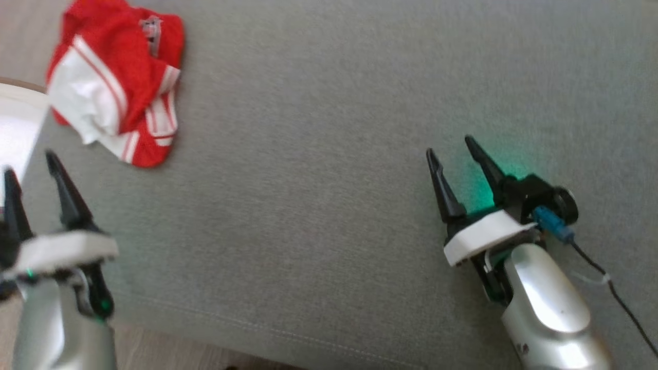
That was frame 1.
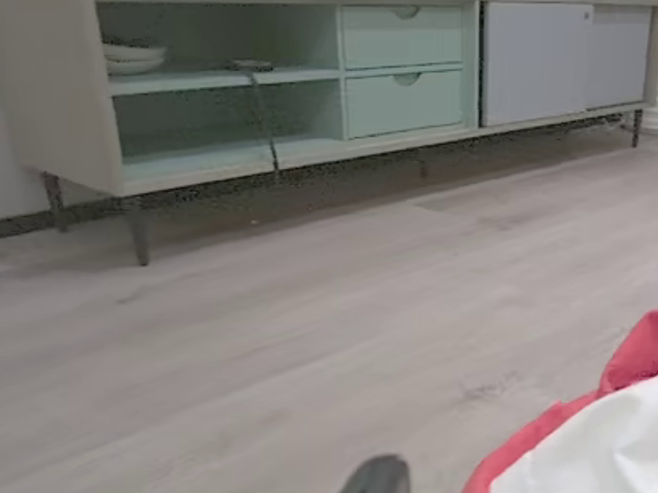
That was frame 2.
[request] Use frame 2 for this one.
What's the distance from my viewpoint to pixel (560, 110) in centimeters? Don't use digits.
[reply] Two hundred fifty centimetres
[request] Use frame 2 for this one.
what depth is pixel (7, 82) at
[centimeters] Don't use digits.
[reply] One hundred ninety centimetres
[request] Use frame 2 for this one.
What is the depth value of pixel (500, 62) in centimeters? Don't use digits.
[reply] Two hundred twenty-six centimetres
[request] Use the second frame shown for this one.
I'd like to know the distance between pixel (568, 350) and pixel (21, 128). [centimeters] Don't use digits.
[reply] One hundred twenty-four centimetres
